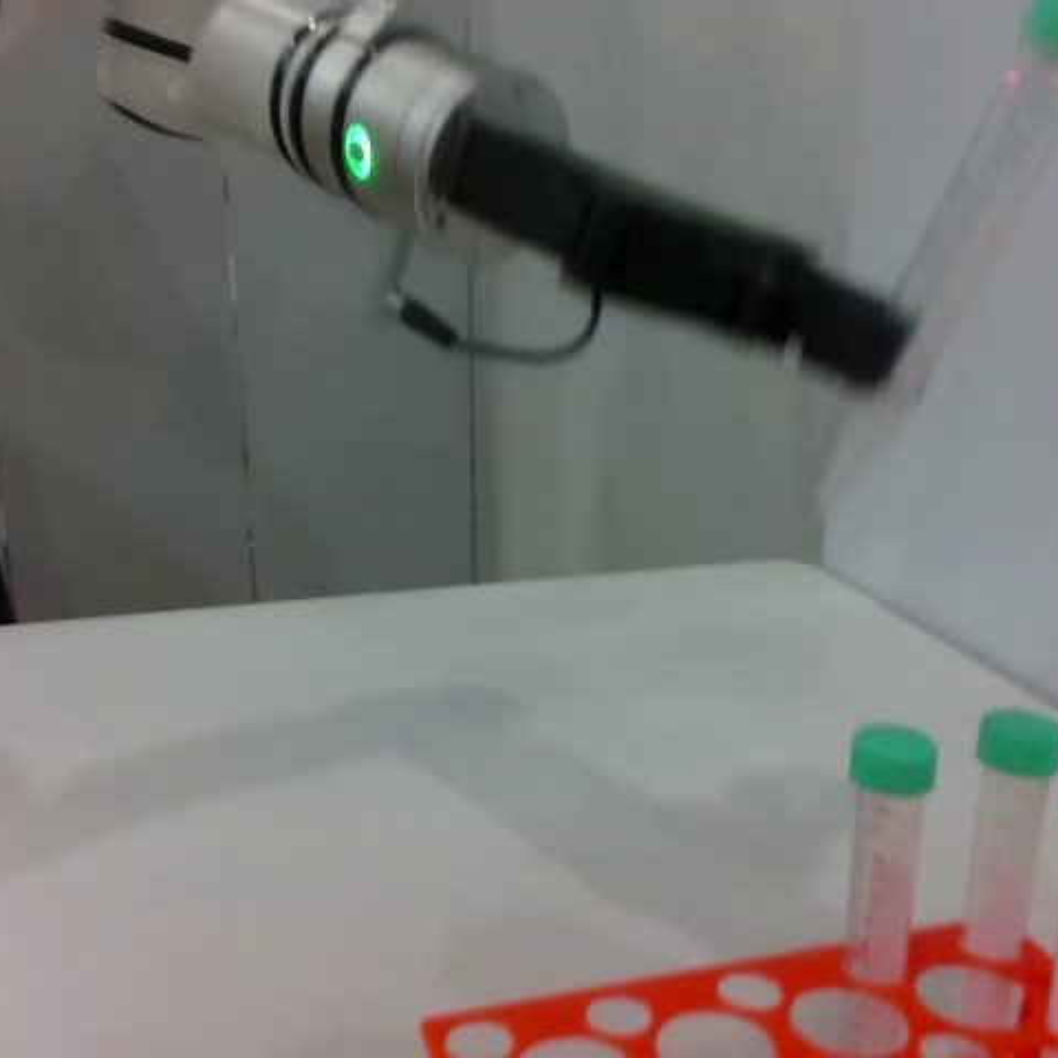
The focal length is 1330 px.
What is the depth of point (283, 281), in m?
1.56
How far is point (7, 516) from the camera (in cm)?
154.0
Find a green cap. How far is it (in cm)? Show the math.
Location: (895, 759)
Edges: (851, 761), (935, 761)
Size in the image = 935 - 851 = 84 px
Actual size ≈ 2.2 cm
Distance from the camera = focal length * actual size / size in the image = 1330 * 2.2 / 84 = 34.8 cm
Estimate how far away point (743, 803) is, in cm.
61.5
